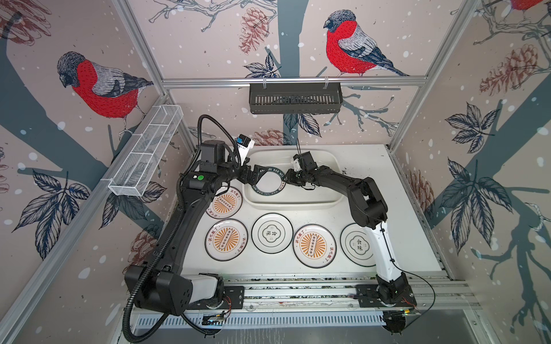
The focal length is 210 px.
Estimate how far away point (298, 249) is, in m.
0.855
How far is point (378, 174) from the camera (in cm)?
111.3
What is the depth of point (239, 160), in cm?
61.6
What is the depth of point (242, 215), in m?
0.959
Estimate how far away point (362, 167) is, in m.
1.138
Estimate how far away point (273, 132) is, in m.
1.202
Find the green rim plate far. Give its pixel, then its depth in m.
(269, 184), 1.047 m
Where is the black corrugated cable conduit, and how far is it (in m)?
(236, 149), 0.624 m
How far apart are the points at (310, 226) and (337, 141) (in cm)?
57.2
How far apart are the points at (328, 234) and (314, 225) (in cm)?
6.6
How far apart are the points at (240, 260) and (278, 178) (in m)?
0.424
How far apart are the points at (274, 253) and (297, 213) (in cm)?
21.1
